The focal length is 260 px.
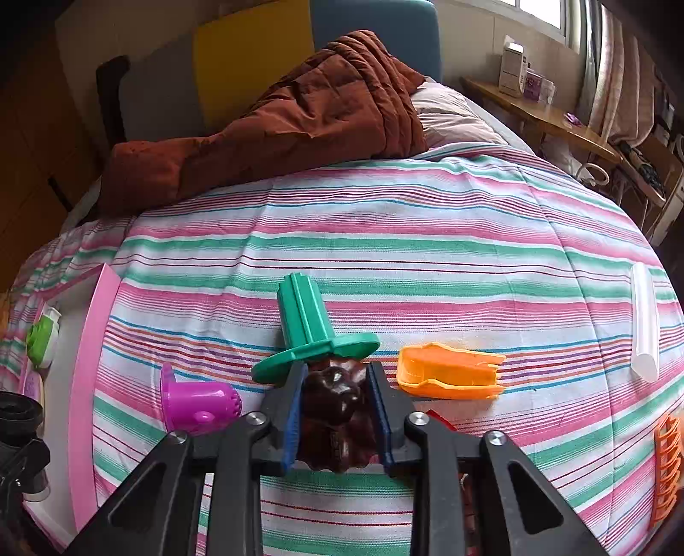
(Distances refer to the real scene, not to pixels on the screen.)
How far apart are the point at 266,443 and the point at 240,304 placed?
0.14 meters

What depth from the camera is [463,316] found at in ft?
0.56

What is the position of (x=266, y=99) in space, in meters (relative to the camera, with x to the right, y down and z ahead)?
(-0.107, -0.306, 0.307)

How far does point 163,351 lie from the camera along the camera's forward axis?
171 millimetres

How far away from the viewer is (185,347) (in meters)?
0.17

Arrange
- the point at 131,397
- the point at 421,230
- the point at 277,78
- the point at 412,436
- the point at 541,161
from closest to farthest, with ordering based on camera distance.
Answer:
the point at 412,436
the point at 131,397
the point at 421,230
the point at 541,161
the point at 277,78

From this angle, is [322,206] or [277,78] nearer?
[322,206]

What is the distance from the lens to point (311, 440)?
10.4 cm

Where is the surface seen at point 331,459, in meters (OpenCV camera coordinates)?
(-0.002, 0.072, 0.101)

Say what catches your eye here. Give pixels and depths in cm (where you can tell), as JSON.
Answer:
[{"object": "magenta funnel", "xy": [197, 402], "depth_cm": 12.1}, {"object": "clear tube", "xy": [644, 321]}, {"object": "orange scoop", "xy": [449, 372], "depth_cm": 13.3}]

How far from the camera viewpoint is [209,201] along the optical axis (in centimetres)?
27.1

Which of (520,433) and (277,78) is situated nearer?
(520,433)

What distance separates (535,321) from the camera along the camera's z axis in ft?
0.53

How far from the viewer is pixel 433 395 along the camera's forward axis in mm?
136

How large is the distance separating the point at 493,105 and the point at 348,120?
2.193 ft

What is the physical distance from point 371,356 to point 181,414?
0.389 feet

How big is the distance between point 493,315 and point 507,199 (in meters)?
0.16

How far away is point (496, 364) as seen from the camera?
0.426ft
